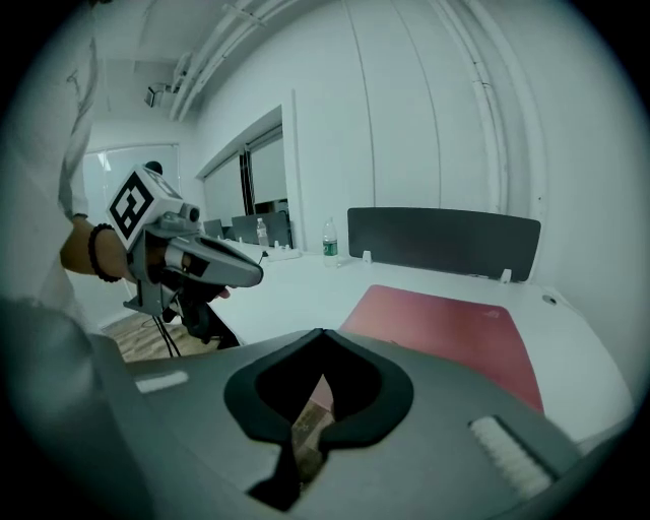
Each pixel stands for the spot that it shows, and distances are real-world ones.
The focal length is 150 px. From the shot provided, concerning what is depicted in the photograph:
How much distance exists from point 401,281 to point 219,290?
0.54 meters

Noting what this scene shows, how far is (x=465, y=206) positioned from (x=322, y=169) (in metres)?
0.73

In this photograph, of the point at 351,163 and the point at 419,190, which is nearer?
the point at 419,190

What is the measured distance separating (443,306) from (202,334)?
1167 mm

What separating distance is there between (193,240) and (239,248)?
1156mm

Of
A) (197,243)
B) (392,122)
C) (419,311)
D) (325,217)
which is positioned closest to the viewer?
(197,243)

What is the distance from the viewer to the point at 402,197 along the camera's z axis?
2.093 feet

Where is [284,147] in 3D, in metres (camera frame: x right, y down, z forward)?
(-0.262, -0.697, 0.846)

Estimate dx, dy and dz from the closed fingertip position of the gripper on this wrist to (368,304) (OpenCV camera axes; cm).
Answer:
(12.8, 8.3, 31.1)

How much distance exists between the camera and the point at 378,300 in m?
0.43

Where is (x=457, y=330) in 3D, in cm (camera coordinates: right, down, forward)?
(30.5, 17.2, 27.0)

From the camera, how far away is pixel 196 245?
13.7 cm

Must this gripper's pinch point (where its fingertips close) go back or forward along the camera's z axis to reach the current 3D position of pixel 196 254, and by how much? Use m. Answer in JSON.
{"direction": "forward", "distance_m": 0.019}

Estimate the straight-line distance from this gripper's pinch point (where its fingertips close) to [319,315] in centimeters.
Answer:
30.2

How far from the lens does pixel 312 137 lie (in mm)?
759

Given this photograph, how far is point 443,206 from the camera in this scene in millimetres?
554

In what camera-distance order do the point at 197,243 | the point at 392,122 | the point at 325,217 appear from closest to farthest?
the point at 197,243, the point at 392,122, the point at 325,217

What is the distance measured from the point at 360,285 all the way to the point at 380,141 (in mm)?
660

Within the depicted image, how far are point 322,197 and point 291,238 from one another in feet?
1.14

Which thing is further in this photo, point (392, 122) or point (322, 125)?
point (322, 125)

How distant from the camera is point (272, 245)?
105.3cm

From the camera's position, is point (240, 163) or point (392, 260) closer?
point (392, 260)

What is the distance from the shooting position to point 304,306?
0.43 meters

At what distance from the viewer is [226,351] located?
0.197ft

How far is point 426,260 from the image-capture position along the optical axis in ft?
1.83

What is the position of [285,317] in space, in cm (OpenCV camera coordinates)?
(-10.7, 16.3, 38.8)

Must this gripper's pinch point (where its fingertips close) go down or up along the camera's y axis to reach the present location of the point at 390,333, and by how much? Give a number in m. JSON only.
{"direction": "down", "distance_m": 0.119}
